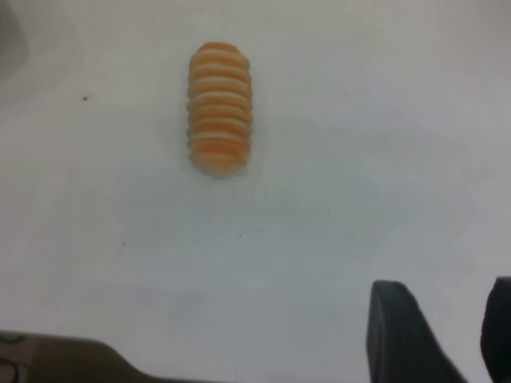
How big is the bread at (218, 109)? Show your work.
Actual span ≈ 13.9 cm
Opposite edges: (218, 175), (220, 43)
Span in the image = √((220 - 218)² + (175 - 43)²) = 132 px
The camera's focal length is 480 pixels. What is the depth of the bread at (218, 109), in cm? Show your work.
Distance = focal length × actual span / span in the image = 480 × 13.9 / 132 = 50.5 cm
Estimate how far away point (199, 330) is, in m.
0.41
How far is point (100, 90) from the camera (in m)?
0.52
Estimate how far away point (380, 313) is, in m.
0.11
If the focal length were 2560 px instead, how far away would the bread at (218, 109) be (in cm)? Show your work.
Distance = focal length × actual span / span in the image = 2560 × 13.9 / 132 = 269.6 cm
